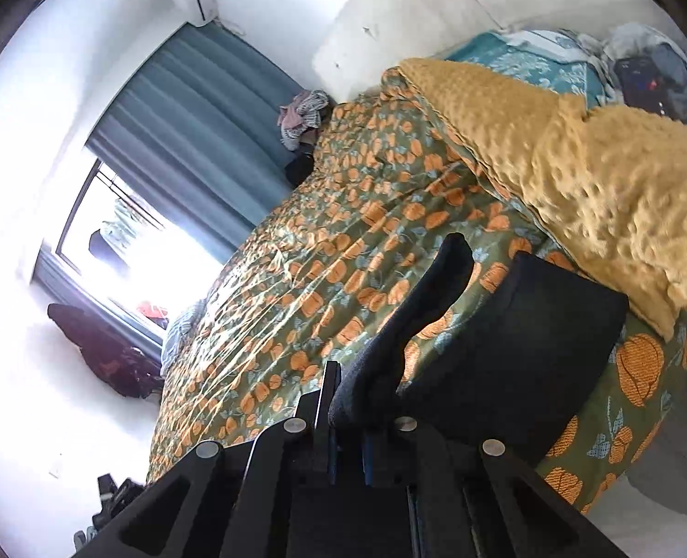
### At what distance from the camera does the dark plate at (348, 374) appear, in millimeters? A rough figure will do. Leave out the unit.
Not in this picture

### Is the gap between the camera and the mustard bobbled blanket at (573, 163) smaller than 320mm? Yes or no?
Yes

